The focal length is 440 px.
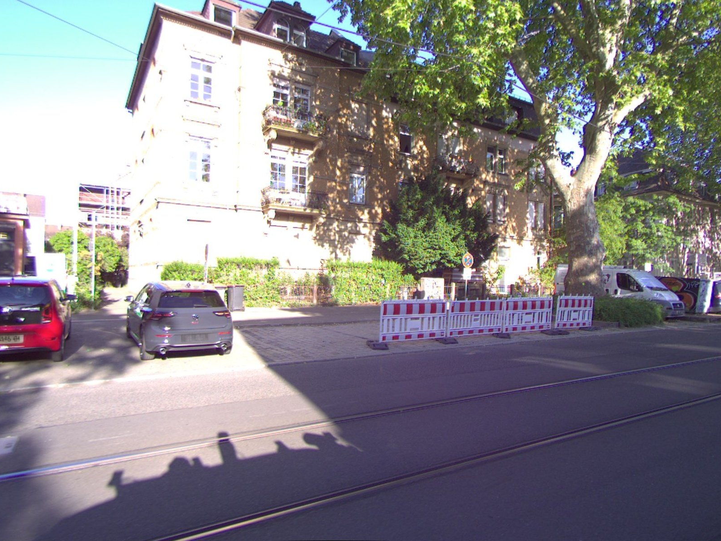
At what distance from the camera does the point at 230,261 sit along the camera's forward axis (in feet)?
60.5

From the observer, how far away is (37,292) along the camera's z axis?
7.67 metres

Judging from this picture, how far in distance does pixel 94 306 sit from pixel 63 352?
888 cm

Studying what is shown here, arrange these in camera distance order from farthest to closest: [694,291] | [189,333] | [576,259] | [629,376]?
[694,291]
[576,259]
[189,333]
[629,376]

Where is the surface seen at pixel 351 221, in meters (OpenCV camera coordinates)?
(-0.58, -2.76, 25.91)

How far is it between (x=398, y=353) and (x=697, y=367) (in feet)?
17.8

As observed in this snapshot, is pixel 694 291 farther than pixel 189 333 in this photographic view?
Yes

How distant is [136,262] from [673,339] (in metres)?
26.4

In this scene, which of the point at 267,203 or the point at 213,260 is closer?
the point at 213,260

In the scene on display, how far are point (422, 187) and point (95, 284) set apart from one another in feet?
55.9

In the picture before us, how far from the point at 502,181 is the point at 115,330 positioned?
28885 millimetres

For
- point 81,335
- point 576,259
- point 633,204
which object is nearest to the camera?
point 81,335

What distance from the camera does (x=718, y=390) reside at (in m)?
6.55

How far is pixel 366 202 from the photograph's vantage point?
26.6m

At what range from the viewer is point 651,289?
19.4m

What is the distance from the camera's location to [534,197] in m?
35.3

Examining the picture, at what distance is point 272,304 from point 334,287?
10.6 ft

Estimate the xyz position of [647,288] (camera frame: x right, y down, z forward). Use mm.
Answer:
(11989, 714, 19274)

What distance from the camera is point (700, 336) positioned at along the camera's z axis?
43.6 ft

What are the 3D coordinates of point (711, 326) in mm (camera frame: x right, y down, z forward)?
(12906, 1973, 17076)

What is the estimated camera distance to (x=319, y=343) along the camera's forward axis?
1055cm

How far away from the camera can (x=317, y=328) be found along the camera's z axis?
13247 mm

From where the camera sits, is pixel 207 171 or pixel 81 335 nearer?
pixel 81 335
